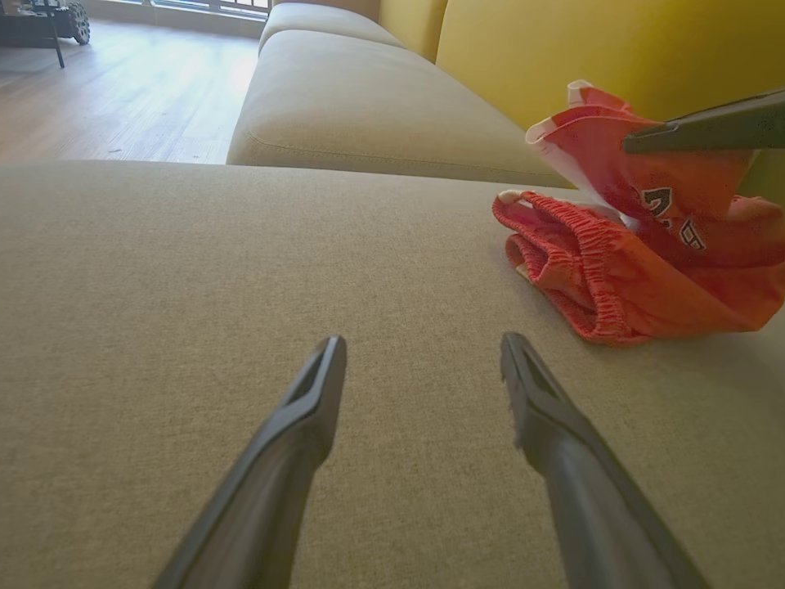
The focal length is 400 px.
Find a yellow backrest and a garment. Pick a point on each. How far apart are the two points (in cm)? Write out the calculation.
Yellow backrest: pixel (618, 50), depth ≈ 65.1 cm
Garment: pixel (651, 261), depth ≈ 23.4 cm
Gap across the image ≈ 44.9 cm
Depth gap = 65.1 − 23.4 = 41.7 cm
Straight-line distance = √(gap across the image² + depth gap²) = √(44.9² + 41.7²) = 61.3 cm
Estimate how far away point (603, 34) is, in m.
0.69
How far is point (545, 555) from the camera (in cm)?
16.0
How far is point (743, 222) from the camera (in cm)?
24.0
